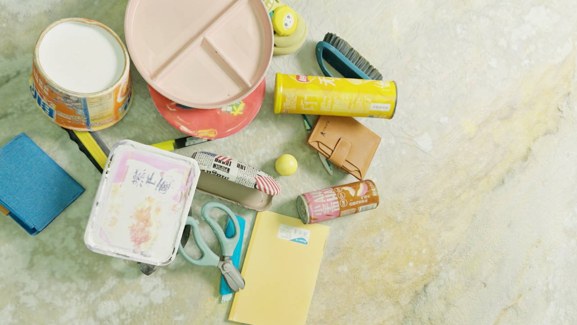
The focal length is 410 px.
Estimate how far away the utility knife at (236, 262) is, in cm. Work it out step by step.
Edges: (236, 215), (225, 302)
Actual span across the view ≈ 15.6 cm
Span in pixels = √((236 − 225)² + (302 − 215)²) = 88 px
Depth = focal length × actual span ÷ span in pixels = 410 × 15.6 ÷ 88 = 72.7 cm
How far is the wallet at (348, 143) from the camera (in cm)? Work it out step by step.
Edges: (313, 124), (373, 158)
Actual span across the view ≈ 12.9 cm
Span in pixels = √((373 − 313)² + (158 − 124)²) = 69 px
Depth = focal length × actual span ÷ span in pixels = 410 × 12.9 ÷ 69 = 76.7 cm
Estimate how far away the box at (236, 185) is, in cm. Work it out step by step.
Edges: (192, 158), (280, 191)
Actual span across the view ≈ 16.1 cm
Span in pixels = √((280 − 192)² + (191 − 158)²) = 94 px
Depth = focal length × actual span ÷ span in pixels = 410 × 16.1 ÷ 94 = 70.2 cm
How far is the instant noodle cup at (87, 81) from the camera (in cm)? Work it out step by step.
Edges: (80, 18), (81, 131)
Actual span across the view ≈ 16.9 cm
Span in pixels = √((81 − 80)² + (131 − 18)²) = 113 px
Depth = focal length × actual span ÷ span in pixels = 410 × 16.9 ÷ 113 = 61.3 cm
